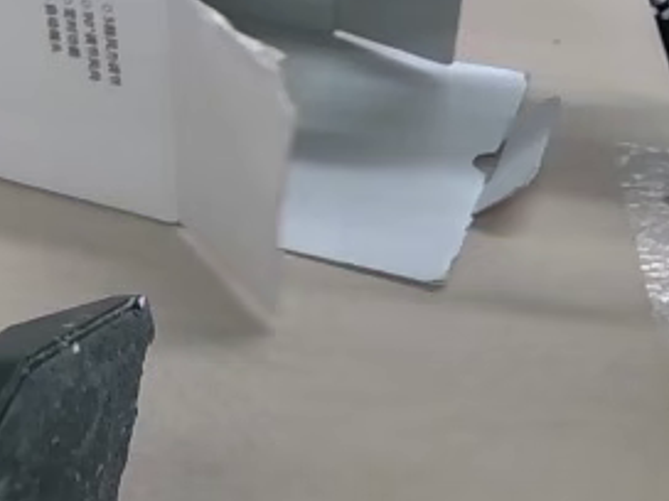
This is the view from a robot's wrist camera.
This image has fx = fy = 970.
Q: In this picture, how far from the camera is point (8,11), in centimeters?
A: 27.5
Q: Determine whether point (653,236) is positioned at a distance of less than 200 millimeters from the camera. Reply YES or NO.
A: NO
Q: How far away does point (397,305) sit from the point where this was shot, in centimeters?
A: 27.9
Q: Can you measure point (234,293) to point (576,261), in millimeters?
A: 107
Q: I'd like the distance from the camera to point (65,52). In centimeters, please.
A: 27.7
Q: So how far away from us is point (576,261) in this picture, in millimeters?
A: 300
